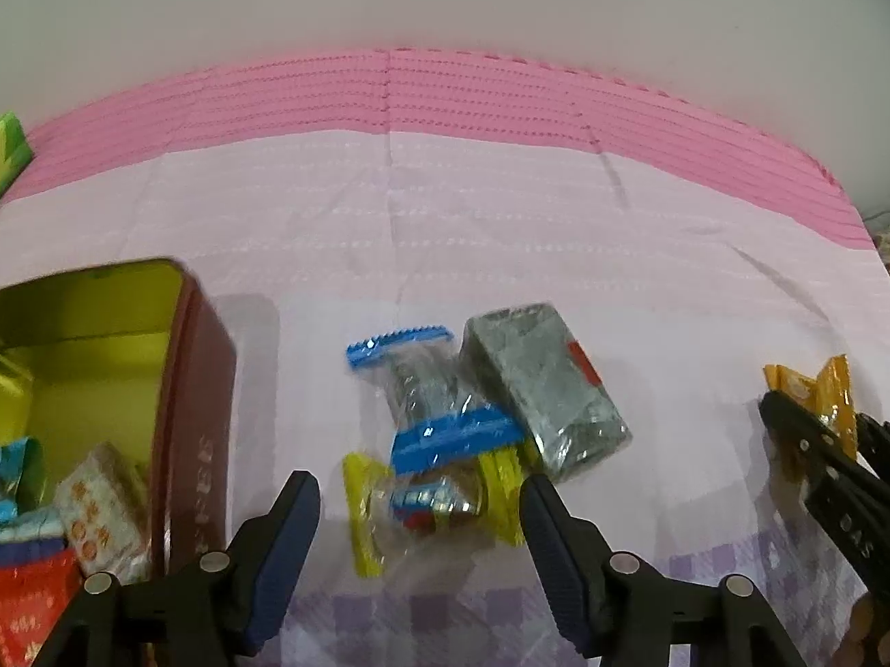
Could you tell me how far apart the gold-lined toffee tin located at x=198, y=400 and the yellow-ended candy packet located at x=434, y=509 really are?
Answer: The distance separating the gold-lined toffee tin located at x=198, y=400 and the yellow-ended candy packet located at x=434, y=509 is roughly 80 mm.
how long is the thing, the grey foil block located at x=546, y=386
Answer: The longest visible dimension of the grey foil block located at x=546, y=386 is 61 mm.
